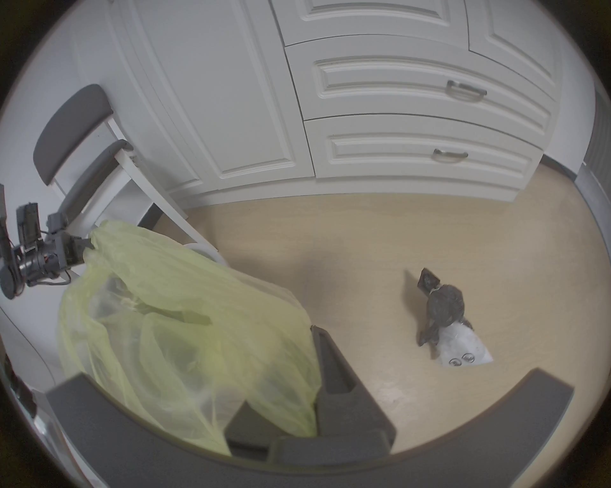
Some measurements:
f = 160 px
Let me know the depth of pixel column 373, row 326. Its depth is about 0.312 meters.
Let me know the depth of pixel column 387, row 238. Its depth is about 0.421 meters.
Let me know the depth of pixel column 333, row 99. Its depth is about 0.295 meters.
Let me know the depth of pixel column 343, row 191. Its depth is about 0.541 meters.
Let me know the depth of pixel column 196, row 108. Its depth is about 0.327 meters.
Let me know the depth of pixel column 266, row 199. Its depth is about 0.631 meters.
